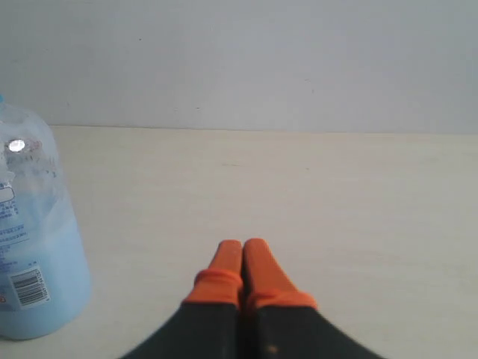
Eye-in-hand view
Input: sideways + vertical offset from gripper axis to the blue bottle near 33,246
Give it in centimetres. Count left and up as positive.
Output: 15.2, -8.0
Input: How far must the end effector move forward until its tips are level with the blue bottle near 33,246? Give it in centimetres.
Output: 14.0
